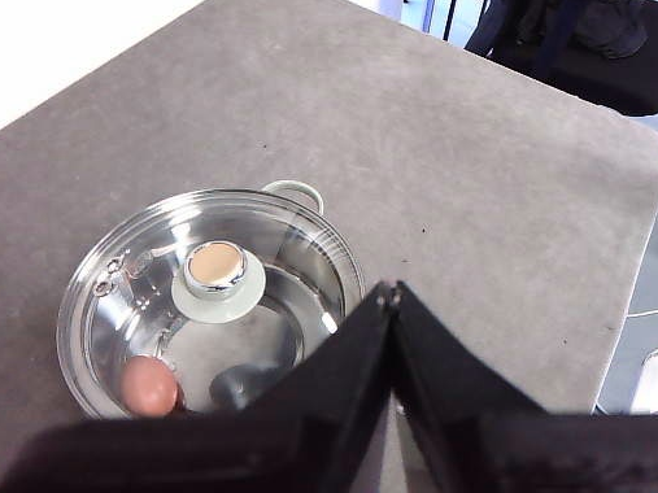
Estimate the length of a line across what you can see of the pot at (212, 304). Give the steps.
Physical size ≈ 24.2 cm
Edge pixels: (58, 318), (361, 283)
Apparent size = √((361 - 58)² + (318 - 283)²) = 305 px
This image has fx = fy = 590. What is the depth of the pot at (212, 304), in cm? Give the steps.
Depth = focal length · physical size / apparent size = 590 · 24.2 / 305 = 46.8 cm
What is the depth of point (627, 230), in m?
0.763
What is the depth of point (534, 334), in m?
0.651
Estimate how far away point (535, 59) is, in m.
1.507
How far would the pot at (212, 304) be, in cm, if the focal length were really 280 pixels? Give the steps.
Depth = focal length · physical size / apparent size = 280 · 24.2 / 305 = 22.2 cm
